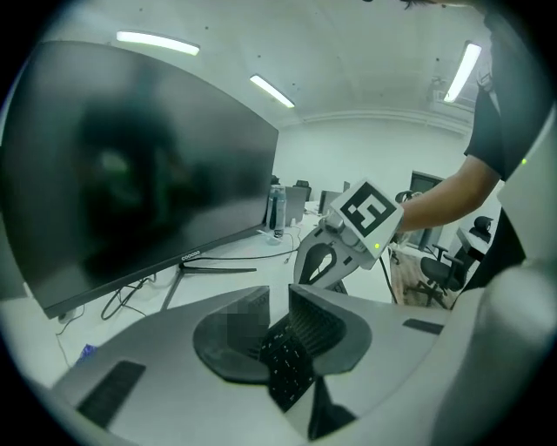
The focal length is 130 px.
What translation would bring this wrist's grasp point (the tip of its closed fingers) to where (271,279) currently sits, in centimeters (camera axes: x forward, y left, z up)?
(25.8, 3.2, -11.6)

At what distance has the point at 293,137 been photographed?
3.474m

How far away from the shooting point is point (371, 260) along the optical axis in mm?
153

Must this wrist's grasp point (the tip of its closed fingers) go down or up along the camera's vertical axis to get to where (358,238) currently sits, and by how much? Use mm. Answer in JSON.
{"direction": "up", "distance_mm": 31}

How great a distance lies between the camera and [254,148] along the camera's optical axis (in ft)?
1.131

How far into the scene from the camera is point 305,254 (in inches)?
8.35

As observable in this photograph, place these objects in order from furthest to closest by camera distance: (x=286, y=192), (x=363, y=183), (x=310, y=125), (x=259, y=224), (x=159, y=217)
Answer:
(x=310, y=125) → (x=286, y=192) → (x=259, y=224) → (x=159, y=217) → (x=363, y=183)

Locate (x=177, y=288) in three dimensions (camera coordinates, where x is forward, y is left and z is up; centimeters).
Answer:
(26.7, 26.1, -17.3)

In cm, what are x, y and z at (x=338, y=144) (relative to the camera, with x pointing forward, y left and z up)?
(286.0, -149.6, 195.0)

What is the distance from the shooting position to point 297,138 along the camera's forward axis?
342.2cm

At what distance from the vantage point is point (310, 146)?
10.739ft

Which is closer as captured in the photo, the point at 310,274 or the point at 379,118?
the point at 310,274

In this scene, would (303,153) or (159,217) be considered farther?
(303,153)

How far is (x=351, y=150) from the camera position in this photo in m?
2.736

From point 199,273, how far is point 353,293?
45.3cm

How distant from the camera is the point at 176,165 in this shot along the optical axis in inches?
7.13

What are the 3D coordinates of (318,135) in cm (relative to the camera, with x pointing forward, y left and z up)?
(308.2, -106.1, 231.6)

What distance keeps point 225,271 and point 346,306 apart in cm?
37.6

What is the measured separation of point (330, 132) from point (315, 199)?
1814mm

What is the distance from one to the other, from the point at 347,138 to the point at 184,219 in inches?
146.50

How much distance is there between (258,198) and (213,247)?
0.723ft

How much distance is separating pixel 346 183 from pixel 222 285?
256.5 cm

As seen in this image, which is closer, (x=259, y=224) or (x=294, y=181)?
(x=259, y=224)

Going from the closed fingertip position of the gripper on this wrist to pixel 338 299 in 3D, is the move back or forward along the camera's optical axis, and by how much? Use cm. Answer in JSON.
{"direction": "back", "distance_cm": 3.4}

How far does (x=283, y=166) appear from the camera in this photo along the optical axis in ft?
12.557

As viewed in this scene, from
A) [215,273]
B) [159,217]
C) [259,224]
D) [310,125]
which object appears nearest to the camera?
[159,217]

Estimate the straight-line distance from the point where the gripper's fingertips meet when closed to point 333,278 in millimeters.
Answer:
102
